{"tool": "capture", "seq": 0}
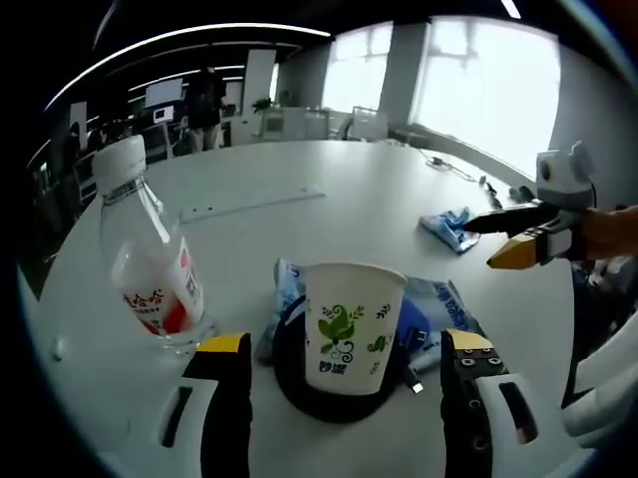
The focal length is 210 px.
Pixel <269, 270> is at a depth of 24.4 centimeters.
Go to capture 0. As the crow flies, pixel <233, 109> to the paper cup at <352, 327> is 574.7 centimeters.
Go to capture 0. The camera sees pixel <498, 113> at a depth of 135.9 centimeters.
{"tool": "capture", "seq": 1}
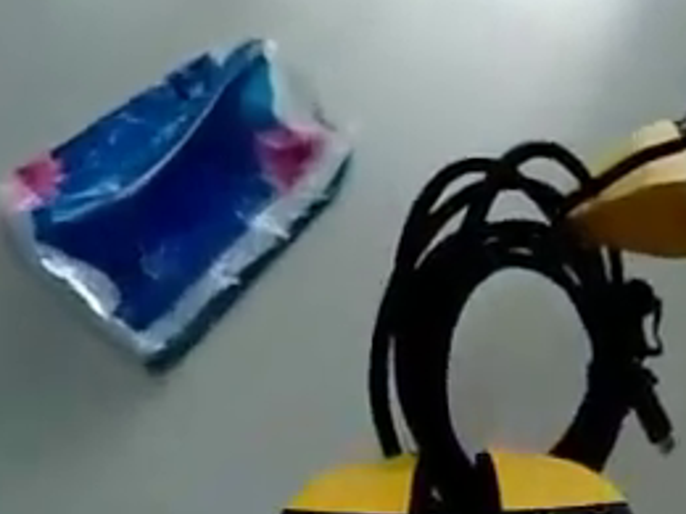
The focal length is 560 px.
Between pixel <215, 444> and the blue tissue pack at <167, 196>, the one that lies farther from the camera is the blue tissue pack at <167, 196>.
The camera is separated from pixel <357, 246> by 23.2 centimeters.
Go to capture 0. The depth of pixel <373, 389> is 11.3 centimeters.
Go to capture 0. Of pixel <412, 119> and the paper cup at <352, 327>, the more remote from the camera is pixel <412, 119>.
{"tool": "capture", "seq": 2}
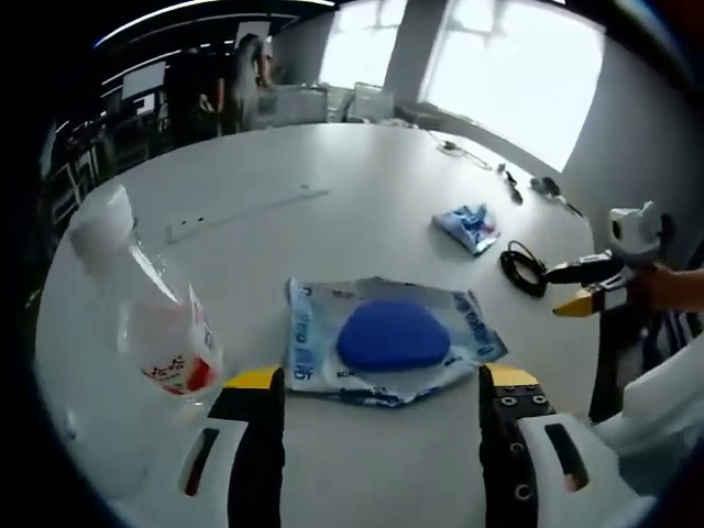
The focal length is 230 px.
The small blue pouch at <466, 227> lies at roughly 37.1 centimeters from the camera.
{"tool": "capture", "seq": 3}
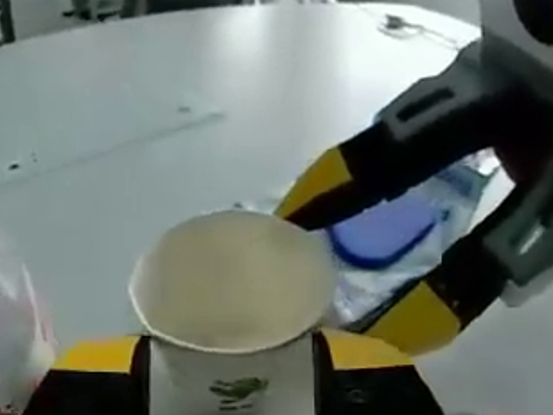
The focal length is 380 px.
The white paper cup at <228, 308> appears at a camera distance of 16.1 centimeters.
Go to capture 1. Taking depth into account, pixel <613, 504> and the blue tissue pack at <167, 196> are 18.2 centimeters apart.
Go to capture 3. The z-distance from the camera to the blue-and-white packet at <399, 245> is 25.5 centimeters.
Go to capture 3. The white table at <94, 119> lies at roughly 38.0 centimeters from the camera.
